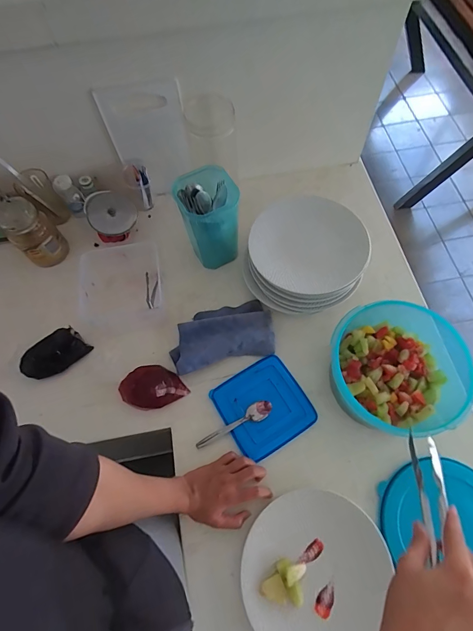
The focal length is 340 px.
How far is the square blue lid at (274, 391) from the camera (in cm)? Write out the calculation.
Edges: (240, 371), (287, 443)
Actual span ≈ 14.5 cm
Span in pixels = √((287 - 240)² + (443 - 371)²) = 86 px
Distance from the camera = focal length × actual span / span in pixels = 340 × 14.5 / 86 = 57.3 cm
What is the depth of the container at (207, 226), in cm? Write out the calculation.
Edges: (197, 169), (232, 261)
Actual span ≈ 18.5 cm
Span in pixels = √((232 - 197)² + (261 - 169)²) = 98 px
Distance from the camera = focal length × actual span / span in pixels = 340 × 18.5 / 98 = 64.2 cm
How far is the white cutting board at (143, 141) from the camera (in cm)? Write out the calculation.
Edges: (135, 83), (154, 194)
Actual span ≈ 22.5 cm
Span in pixels = √((154 - 135)² + (194 - 83)²) = 113 px
Distance from the camera = focal length × actual span / span in pixels = 340 × 22.5 / 113 = 67.7 cm
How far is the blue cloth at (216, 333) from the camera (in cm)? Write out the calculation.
Edges: (169, 352), (273, 328)
Actual span ≈ 19.2 cm
Span in pixels = √((273 - 169)² + (352 - 328)²) = 107 px
Distance from the camera = focal length × actual span / span in pixels = 340 × 19.2 / 107 = 61.0 cm
